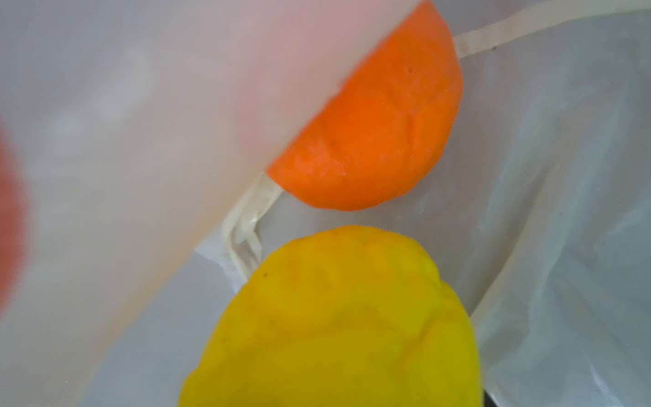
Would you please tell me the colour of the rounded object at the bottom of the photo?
Bright yellow
How far away does the orange at <375, 125> sit from the point where this was shot?
About 8.1 cm.
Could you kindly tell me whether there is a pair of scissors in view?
No, there is no pair of scissors in view.
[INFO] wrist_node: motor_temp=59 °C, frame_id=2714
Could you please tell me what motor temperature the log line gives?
The log line gives a motor temperature of 59 °C.
need distance the orange at <375, 125> to the surface at <314, 153>
About 1.9 cm.
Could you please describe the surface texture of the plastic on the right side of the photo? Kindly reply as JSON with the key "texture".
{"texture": "wrinkled"}
